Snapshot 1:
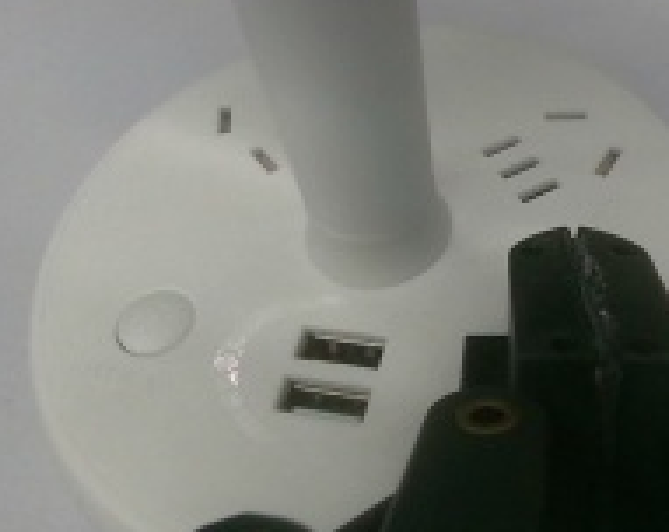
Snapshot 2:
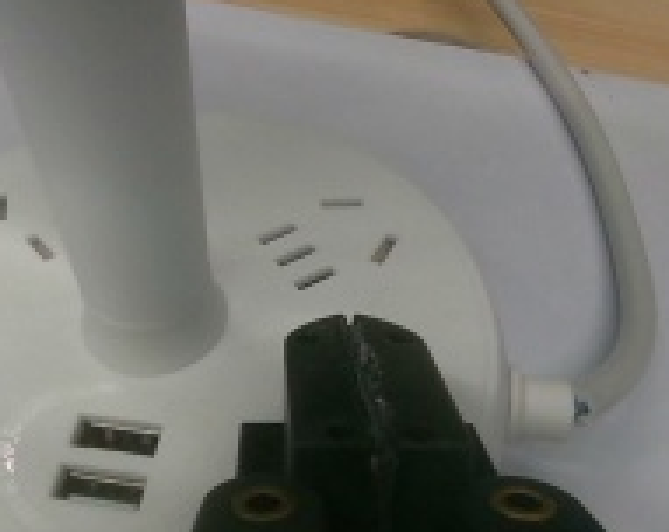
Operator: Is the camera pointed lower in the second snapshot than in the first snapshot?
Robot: no
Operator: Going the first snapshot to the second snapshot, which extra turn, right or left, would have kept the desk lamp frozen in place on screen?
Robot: left
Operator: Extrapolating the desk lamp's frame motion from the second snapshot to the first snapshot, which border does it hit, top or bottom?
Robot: top
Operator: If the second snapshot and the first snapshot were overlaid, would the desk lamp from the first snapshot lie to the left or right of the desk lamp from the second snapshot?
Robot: right
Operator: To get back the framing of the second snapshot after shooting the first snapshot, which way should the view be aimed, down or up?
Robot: up
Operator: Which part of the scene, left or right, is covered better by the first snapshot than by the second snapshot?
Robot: left
